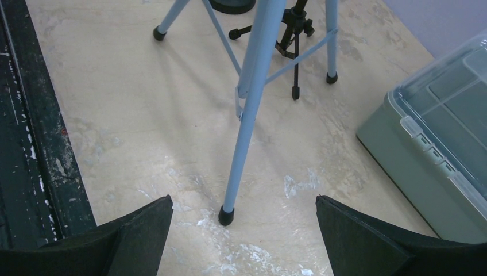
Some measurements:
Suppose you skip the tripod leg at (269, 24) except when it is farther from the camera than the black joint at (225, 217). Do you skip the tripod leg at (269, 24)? Yes
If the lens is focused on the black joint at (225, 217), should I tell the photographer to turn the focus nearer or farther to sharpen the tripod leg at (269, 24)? Nearer
